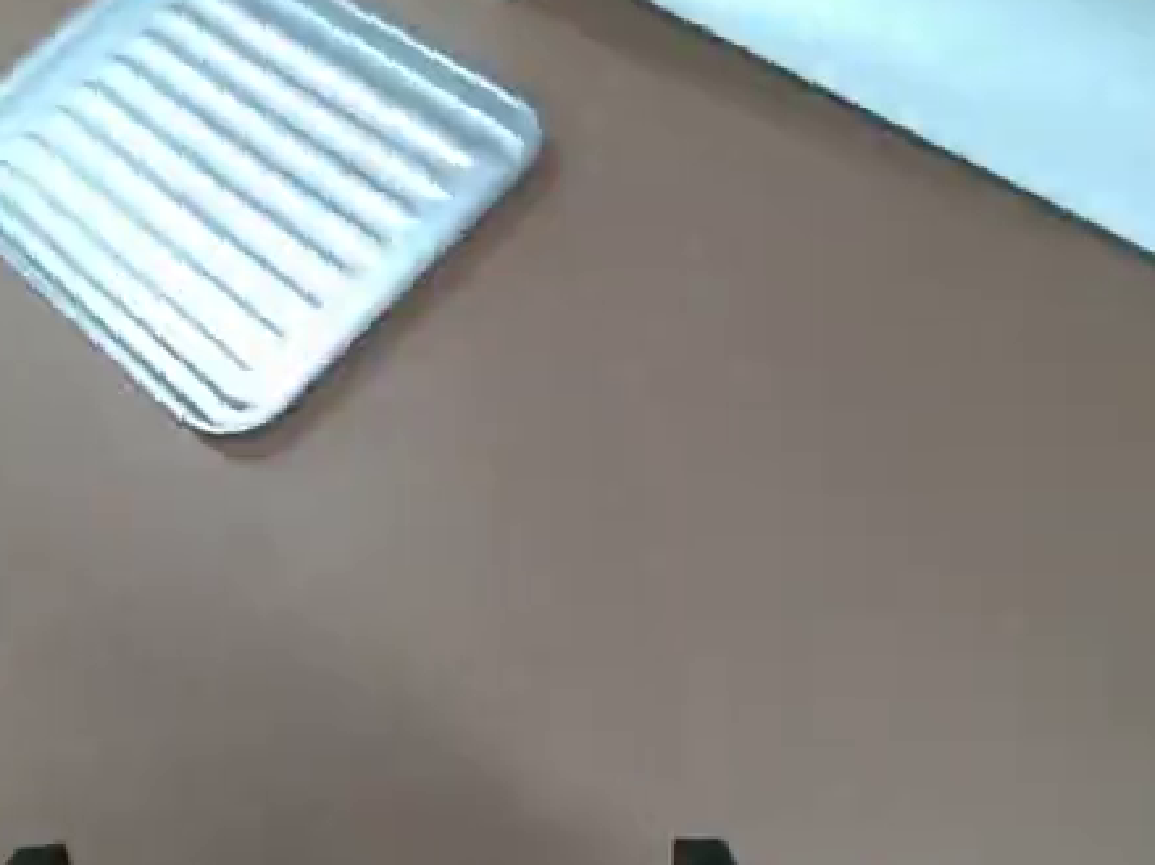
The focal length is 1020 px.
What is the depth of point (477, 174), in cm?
43.4
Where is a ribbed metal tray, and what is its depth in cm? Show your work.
Pixel: (227, 164)
Endpoints: (69, 317), (370, 15)
Size in the image = √((370 − 69)² + (317 − 15)²) = 426 px
Physical size ≈ 19.9 cm
Distance = focal length × physical size ÷ size in the image = 1020 × 19.9 ÷ 426 = 47.6 cm
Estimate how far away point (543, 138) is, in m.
0.441
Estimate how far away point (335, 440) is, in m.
0.406
